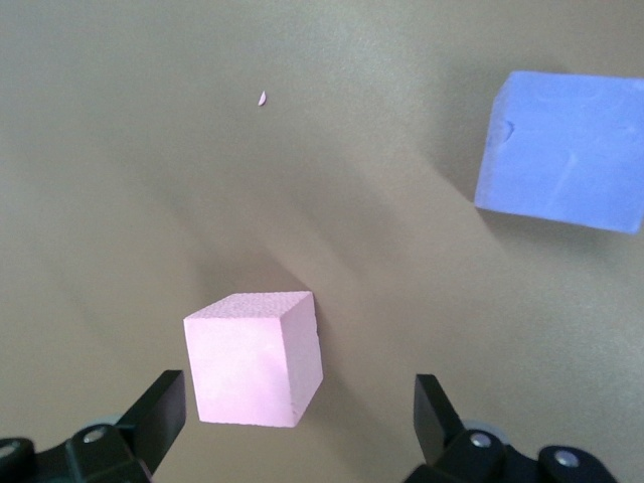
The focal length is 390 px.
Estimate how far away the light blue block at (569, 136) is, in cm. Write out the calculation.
True size ≈ 5.7 cm
Opposite edges: (557, 219), (579, 75)
Apparent size = √((579 - 557)² + (219 - 75)²) = 146 px
Distance = focal length · true size / apparent size = 390 · 5.7 / 146 = 15.2 cm
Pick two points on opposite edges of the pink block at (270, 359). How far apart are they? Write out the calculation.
True size ≈ 8.0 cm
Opposite edges: (191, 369), (319, 353)
Apparent size = √((319 - 191)² + (369 - 353)²) = 129 px
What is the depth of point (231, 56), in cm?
25.4
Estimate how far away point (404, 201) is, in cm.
23.7
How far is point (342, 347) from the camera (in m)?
0.261
